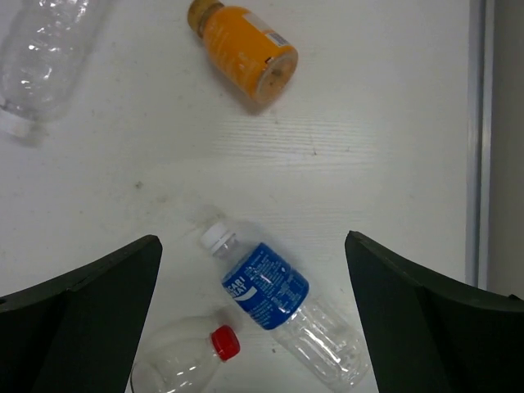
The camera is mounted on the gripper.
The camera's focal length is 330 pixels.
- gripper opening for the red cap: 2.5 cm
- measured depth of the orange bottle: 29.3 cm
